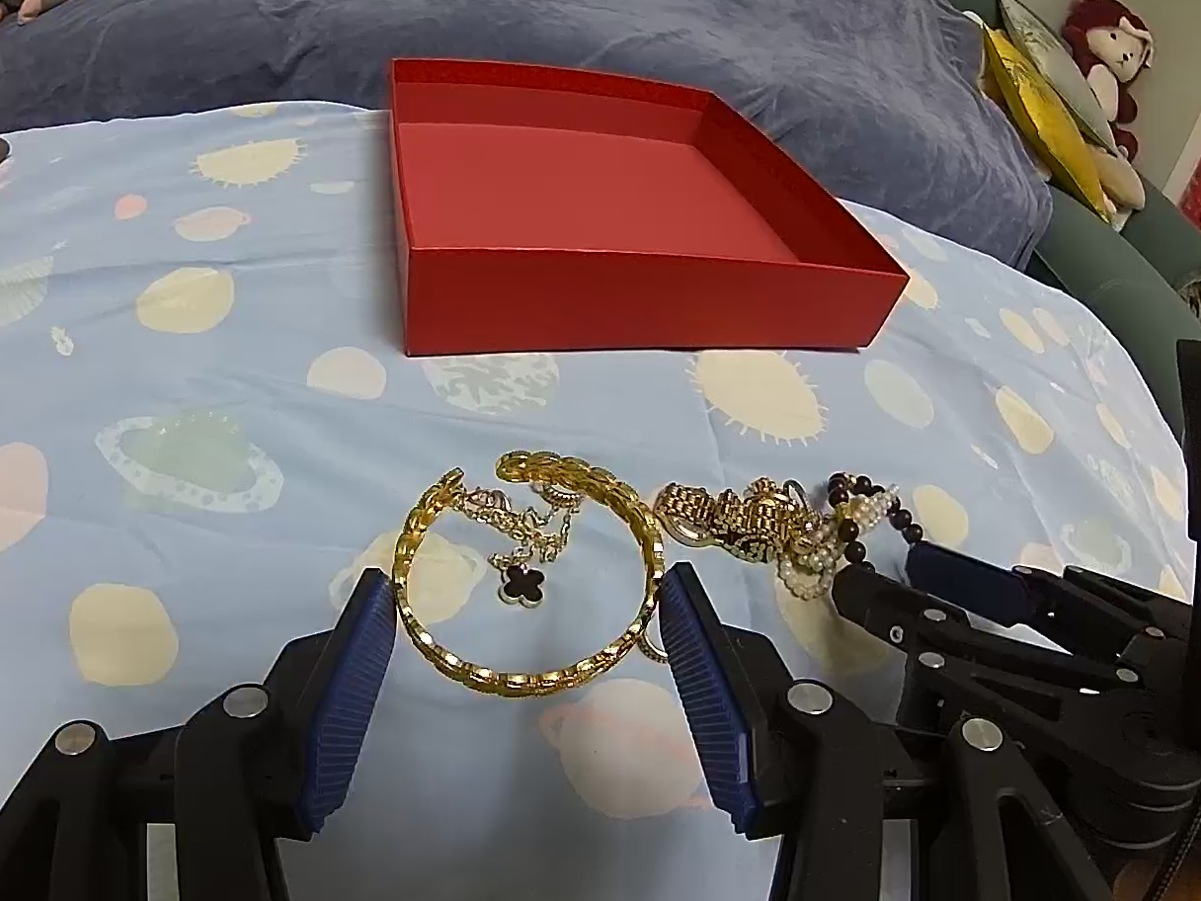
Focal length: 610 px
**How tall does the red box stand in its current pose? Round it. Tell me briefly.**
It's 0.05 m tall.

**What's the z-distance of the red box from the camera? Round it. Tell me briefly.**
That's 0.32 m.

